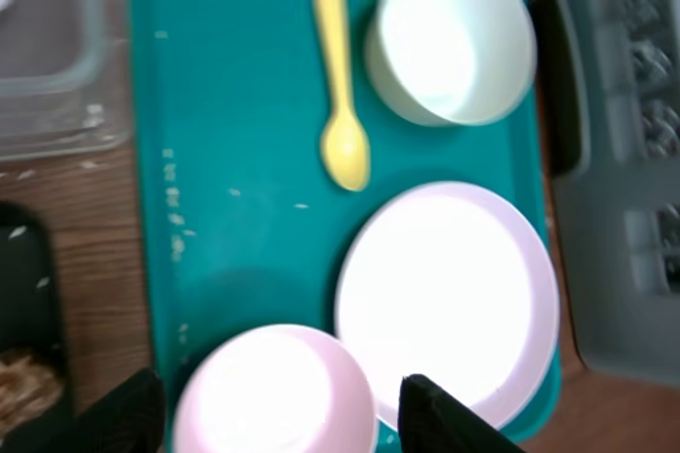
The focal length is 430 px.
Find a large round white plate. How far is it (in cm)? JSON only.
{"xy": [448, 295], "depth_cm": 32.6}
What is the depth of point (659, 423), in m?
0.384
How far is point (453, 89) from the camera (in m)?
0.329
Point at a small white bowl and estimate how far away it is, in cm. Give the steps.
Pixel: (275, 418)
Edge pixels: (180, 400), (373, 400)
Size in pixels = 373 - 180 = 193 px
Real size ≈ 11.5 cm
Depth = focal length · real size / size in pixels = 430 · 11.5 / 193 = 25.6 cm
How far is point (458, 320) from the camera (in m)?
0.328
